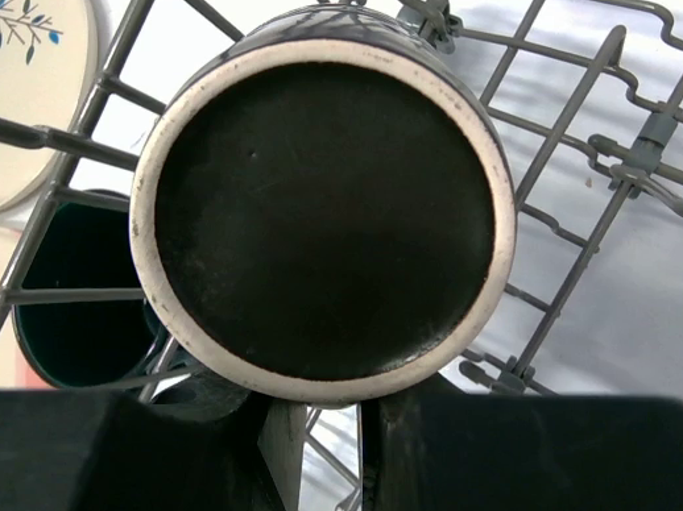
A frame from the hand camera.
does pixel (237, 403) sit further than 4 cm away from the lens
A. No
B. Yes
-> B
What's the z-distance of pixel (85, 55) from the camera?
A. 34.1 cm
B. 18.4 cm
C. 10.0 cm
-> A
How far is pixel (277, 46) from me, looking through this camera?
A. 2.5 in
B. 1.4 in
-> A
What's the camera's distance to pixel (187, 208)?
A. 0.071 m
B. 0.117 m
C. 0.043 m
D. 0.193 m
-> A
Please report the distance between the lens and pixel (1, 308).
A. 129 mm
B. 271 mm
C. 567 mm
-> A
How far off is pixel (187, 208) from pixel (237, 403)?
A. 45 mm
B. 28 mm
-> B
